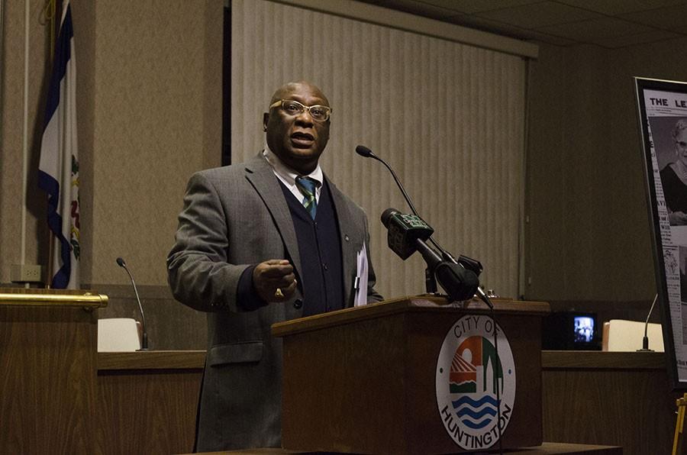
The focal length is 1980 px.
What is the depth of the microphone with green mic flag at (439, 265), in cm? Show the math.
Edge pixels: (380, 218), (477, 291)
Actual span parallel to the image plane ≈ 20.5 cm
Apparent span = √((477 - 380)² + (291 - 218)²) = 121 px
Distance from the camera = focal length × actual span / apparent span = 1980 × 20.5 / 121 = 335.5 cm
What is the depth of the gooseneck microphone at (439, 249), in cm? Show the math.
Edge pixels: (358, 145), (478, 275)
Actual span parallel to the image plane ≈ 29.5 cm
Apparent span = √((478 - 358)² + (275 - 145)²) = 177 px
Distance from the camera = focal length × actual span / apparent span = 1980 × 29.5 / 177 = 330.0 cm
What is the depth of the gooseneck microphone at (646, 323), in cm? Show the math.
Edge pixels: (658, 293), (643, 351)
Actual span parallel to the image plane ≈ 23.7 cm
Apparent span = √((658 - 643)² + (351 - 293)²) = 60 px
Distance from the camera = focal length × actual span / apparent span = 1980 × 23.7 / 60 = 782.1 cm
